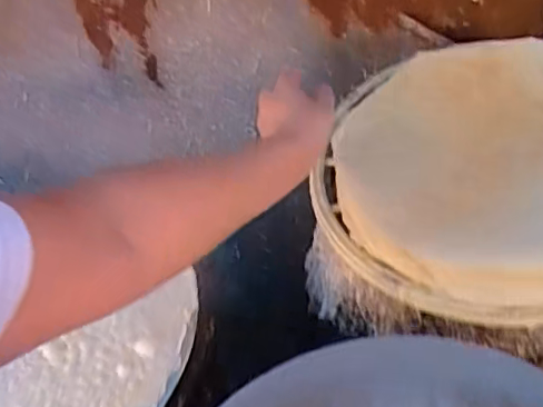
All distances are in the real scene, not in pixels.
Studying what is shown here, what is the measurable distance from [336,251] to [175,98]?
460 millimetres

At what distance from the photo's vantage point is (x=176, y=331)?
56.2cm

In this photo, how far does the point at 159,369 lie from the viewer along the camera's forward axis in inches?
21.14

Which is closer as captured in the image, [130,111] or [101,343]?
[101,343]

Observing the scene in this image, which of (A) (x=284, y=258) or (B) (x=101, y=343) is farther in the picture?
(A) (x=284, y=258)

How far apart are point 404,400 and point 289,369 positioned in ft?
0.325

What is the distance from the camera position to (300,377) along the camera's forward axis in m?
0.502

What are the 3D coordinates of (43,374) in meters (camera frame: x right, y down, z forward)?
(-0.194, 0.148, 0.558)

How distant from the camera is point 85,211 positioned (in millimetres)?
405

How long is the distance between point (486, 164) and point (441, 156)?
0.159ft

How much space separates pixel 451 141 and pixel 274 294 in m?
0.618

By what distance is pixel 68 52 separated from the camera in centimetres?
95.5

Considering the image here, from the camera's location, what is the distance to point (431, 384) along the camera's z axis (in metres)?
0.477

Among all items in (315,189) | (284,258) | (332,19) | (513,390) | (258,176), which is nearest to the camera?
(513,390)

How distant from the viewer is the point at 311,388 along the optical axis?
492mm

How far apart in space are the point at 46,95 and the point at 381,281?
608 mm

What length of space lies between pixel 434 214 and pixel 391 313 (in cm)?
11.7

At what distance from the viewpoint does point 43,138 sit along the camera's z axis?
98.5 centimetres

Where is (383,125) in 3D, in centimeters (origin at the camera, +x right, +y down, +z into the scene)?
(12.4, -8.6, 70.0)

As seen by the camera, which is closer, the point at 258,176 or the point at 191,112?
the point at 258,176

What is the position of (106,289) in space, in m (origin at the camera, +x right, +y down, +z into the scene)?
(-0.102, 0.055, 0.405)

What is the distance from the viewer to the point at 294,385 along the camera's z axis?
0.495 metres

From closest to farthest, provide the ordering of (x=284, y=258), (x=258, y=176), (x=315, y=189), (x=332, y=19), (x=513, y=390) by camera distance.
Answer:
(x=513, y=390)
(x=258, y=176)
(x=315, y=189)
(x=332, y=19)
(x=284, y=258)
